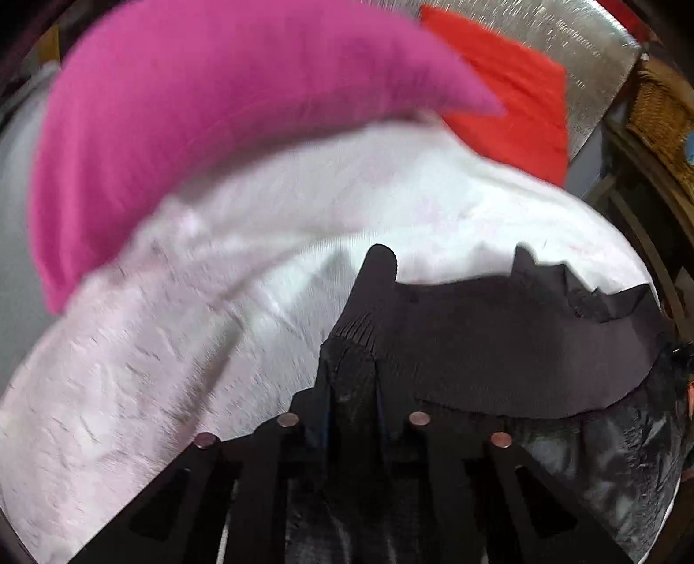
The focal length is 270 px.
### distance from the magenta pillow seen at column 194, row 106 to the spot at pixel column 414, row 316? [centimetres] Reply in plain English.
Straight-line distance, the magenta pillow seen at column 194, row 106 to the spot at pixel column 414, row 316: 16.6 centimetres.

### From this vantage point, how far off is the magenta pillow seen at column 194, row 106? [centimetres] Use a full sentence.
Seen from the camera, the magenta pillow seen at column 194, row 106 lies at a depth of 8.7 centimetres.

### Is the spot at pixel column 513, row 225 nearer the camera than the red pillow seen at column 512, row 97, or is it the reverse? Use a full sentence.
Of the spot at pixel column 513, row 225 and the red pillow seen at column 512, row 97, the lower depth value goes to the spot at pixel column 513, row 225.

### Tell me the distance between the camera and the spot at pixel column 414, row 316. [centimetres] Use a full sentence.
From the lens, the spot at pixel column 414, row 316 is about 16.3 centimetres away.

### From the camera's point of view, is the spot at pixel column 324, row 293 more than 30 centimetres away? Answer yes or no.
no

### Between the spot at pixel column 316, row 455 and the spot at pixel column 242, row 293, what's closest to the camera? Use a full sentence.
Between the spot at pixel column 316, row 455 and the spot at pixel column 242, row 293, the one that comes first in depth is the spot at pixel column 316, row 455.

